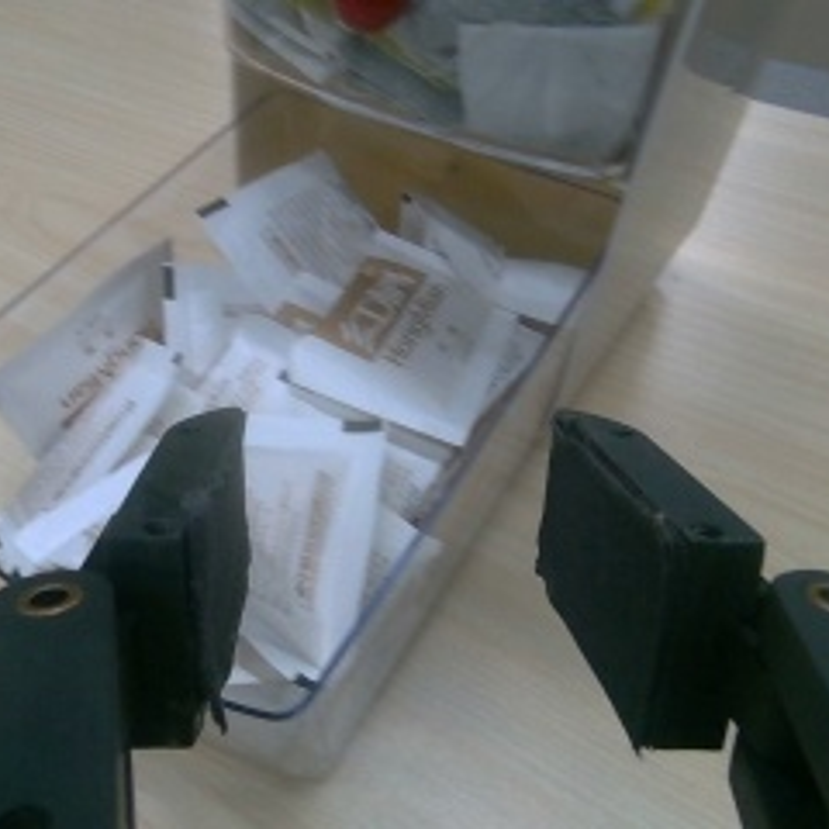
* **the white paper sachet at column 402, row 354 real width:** 4.6 centimeters.
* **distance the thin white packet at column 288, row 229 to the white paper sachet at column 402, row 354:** 5.9 centimeters.
